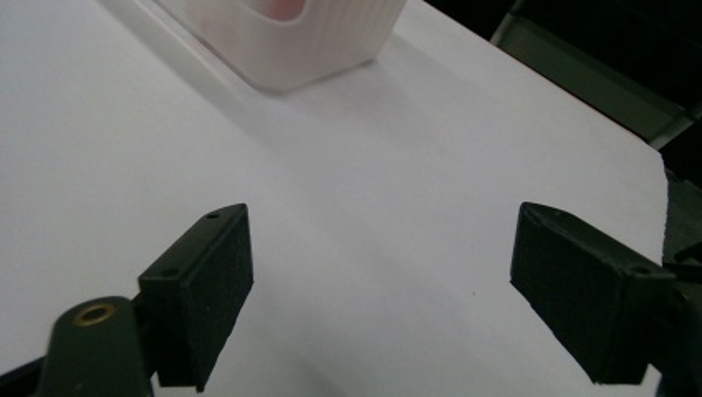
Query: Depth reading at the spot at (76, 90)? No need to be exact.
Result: approx. 189 mm
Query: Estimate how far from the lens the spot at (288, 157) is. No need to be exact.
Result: approx. 205 mm
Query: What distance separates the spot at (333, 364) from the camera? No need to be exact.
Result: approx. 144 mm
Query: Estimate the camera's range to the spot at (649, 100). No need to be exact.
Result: approx. 1402 mm
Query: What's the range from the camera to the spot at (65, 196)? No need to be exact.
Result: approx. 153 mm
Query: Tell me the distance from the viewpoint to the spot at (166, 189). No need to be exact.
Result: approx. 169 mm
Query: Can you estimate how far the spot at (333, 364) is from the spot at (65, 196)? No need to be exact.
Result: approx. 134 mm
